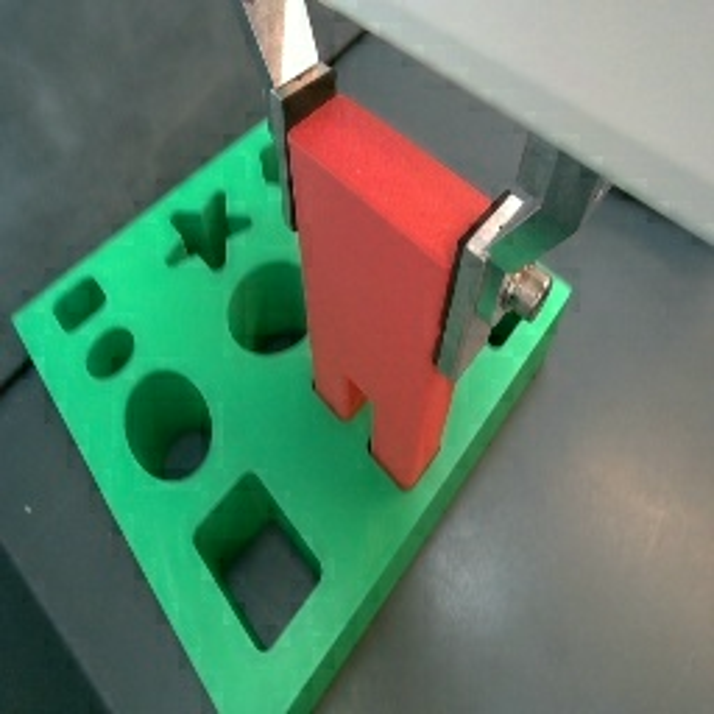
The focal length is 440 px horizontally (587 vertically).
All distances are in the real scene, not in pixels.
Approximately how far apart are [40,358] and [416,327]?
221 mm

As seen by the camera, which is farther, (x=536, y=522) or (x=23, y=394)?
(x=23, y=394)

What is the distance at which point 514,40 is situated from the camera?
0.218 feet

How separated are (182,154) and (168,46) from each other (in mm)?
66

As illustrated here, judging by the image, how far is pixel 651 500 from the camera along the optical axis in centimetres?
23.6

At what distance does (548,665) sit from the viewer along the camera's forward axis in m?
0.20

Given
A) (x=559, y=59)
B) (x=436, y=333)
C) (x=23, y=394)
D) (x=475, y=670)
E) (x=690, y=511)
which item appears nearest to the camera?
(x=559, y=59)

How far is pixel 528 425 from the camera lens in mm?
260

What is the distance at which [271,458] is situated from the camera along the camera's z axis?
0.678 feet

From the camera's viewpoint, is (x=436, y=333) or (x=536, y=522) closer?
(x=436, y=333)

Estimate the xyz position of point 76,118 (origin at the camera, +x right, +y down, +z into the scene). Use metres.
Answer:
(-0.204, -0.136, 0.324)

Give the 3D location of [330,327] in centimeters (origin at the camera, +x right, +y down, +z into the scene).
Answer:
(-0.7, -1.0, 17.3)

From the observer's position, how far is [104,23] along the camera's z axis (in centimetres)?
33.4

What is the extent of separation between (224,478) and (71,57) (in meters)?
0.28

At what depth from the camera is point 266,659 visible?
16.8cm

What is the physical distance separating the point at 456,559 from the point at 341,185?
0.543 feet

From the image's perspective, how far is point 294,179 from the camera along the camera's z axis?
14.1 cm

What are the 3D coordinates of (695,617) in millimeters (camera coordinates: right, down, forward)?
(168, 94, 210)

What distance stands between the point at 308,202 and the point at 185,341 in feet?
0.42

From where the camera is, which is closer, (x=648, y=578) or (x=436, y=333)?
(x=436, y=333)

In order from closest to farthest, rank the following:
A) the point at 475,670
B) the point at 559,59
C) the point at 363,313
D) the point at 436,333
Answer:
the point at 559,59, the point at 436,333, the point at 363,313, the point at 475,670

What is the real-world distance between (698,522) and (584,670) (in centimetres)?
9.1

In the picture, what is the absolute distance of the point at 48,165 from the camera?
12.37 inches
